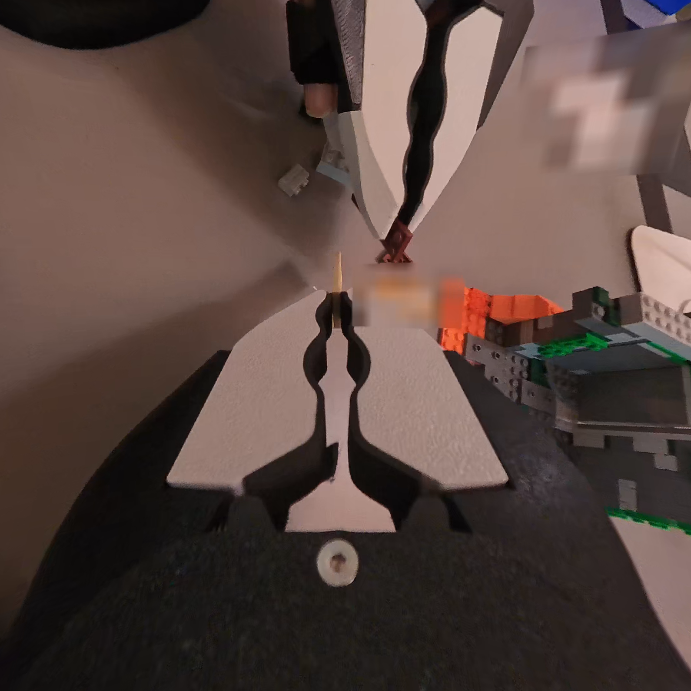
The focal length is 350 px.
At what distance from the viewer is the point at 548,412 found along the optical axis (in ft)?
0.787

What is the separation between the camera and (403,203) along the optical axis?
157 mm

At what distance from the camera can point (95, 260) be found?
0.148 metres

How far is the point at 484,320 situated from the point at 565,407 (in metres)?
0.083

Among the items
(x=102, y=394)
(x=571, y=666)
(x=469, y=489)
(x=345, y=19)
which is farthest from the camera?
(x=102, y=394)

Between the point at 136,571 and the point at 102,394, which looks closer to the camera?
the point at 136,571

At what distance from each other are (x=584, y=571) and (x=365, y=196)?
133 mm

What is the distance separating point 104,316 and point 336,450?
0.123 metres

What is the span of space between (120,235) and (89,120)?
5.9 cm

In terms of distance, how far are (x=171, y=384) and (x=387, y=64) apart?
0.153 metres

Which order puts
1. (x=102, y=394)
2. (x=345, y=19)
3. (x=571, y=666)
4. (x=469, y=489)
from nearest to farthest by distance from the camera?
(x=571, y=666) < (x=469, y=489) < (x=345, y=19) < (x=102, y=394)

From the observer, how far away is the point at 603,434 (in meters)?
0.229

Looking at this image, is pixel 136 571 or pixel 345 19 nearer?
pixel 136 571

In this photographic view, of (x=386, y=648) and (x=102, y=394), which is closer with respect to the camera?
(x=386, y=648)

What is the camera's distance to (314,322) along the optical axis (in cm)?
10.6

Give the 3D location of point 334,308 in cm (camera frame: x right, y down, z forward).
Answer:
(-0.4, -1.4, 12.9)

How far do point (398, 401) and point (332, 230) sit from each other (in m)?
0.145

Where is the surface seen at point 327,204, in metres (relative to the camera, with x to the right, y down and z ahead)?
(-0.011, -0.085, 0.201)

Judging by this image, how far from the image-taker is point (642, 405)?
0.214m

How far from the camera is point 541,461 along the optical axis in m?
0.070

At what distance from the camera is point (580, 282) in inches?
11.39

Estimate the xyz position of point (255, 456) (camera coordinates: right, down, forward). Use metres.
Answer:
(-0.018, 0.021, 0.070)

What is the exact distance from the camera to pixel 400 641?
46 millimetres
